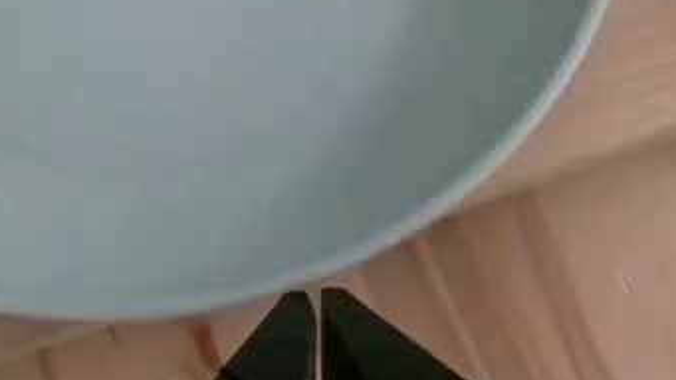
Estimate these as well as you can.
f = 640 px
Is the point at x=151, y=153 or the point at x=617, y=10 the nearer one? the point at x=151, y=153
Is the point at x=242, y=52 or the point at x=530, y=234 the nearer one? the point at x=242, y=52
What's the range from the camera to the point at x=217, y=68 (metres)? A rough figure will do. roughly 0.14m
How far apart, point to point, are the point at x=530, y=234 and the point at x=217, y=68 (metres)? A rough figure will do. roughly 0.10m
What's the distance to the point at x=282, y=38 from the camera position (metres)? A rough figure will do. roughly 0.15m
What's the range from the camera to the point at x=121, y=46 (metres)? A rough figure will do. roughly 0.14m
